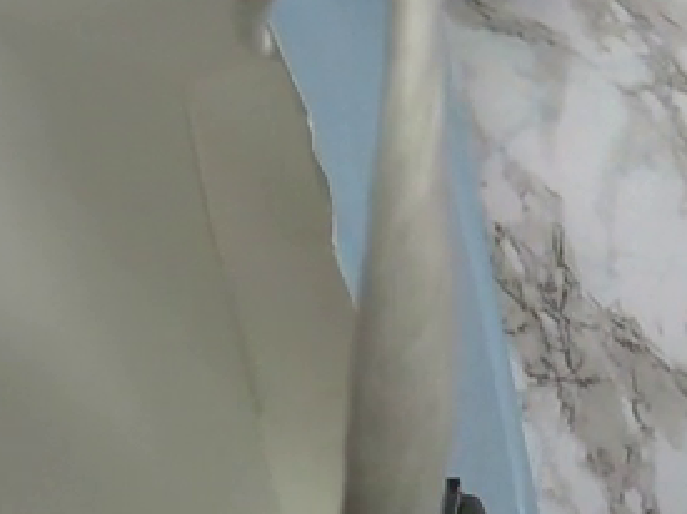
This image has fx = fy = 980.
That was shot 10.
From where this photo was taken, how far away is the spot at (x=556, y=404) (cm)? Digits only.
45.8
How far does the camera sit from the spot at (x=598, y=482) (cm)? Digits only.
45.4
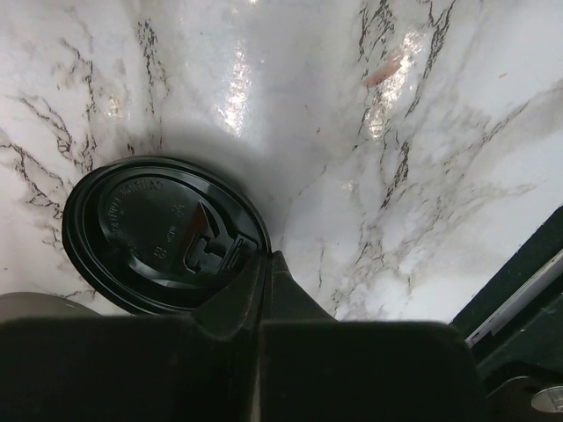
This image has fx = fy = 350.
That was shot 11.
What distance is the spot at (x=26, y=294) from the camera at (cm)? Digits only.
20.1
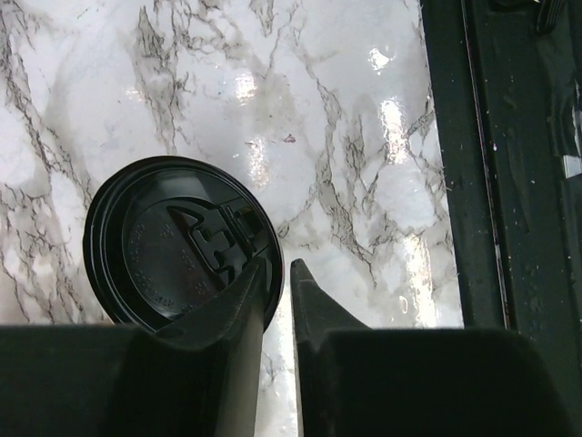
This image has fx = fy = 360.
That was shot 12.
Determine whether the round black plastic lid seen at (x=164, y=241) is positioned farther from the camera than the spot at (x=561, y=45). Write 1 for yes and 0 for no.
0
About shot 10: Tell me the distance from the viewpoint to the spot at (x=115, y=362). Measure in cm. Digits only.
29.4
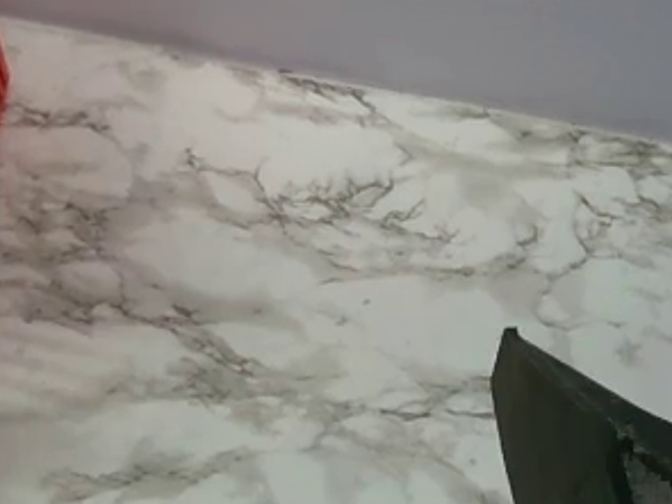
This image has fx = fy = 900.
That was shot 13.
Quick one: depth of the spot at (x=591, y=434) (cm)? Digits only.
10.8
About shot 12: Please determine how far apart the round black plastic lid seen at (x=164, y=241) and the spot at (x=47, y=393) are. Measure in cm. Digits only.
13.0
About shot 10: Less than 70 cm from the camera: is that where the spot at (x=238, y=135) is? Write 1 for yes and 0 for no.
1
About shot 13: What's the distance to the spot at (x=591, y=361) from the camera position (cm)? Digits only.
57.7
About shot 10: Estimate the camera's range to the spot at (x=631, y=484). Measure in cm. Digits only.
45.7
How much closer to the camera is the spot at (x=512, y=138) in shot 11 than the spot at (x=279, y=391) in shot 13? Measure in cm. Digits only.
43.9
